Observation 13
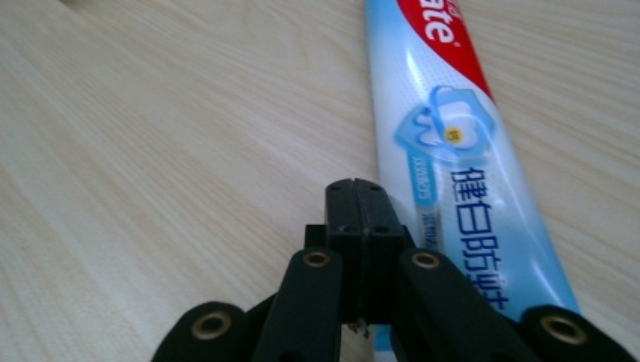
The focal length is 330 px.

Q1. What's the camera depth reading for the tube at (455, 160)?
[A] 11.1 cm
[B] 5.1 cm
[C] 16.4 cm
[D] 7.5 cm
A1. [A]

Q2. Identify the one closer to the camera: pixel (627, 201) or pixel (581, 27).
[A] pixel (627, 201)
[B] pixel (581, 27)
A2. [A]

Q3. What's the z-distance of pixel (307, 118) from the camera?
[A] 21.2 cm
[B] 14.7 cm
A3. [B]

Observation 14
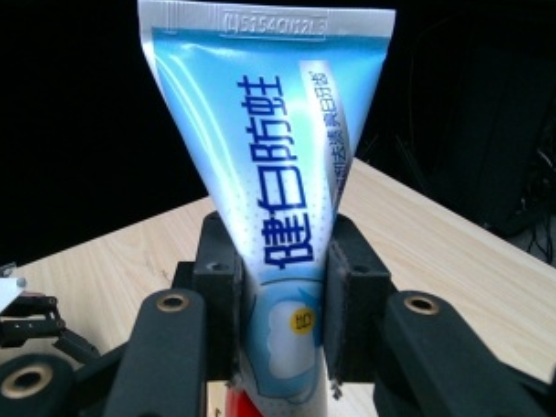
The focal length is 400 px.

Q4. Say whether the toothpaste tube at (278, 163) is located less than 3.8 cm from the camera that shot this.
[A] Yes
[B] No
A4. [B]

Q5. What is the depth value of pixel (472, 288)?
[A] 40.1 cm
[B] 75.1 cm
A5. [A]

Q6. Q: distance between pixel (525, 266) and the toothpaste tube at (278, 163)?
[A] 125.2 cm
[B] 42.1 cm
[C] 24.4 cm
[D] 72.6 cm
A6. [B]

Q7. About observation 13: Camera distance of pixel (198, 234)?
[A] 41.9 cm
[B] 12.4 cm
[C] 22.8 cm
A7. [B]

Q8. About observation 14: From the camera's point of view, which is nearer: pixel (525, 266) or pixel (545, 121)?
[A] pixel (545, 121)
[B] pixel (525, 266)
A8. [B]

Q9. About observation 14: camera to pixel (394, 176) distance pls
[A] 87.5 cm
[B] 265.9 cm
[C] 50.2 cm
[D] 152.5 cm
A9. [D]

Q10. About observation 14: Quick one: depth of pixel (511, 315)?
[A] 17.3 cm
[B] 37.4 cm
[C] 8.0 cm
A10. [B]

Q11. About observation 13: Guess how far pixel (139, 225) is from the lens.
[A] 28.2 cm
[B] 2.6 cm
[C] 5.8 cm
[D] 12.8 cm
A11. [D]

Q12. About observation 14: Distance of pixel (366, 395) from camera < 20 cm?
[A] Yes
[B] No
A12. [B]

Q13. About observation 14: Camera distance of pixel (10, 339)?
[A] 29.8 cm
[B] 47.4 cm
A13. [A]

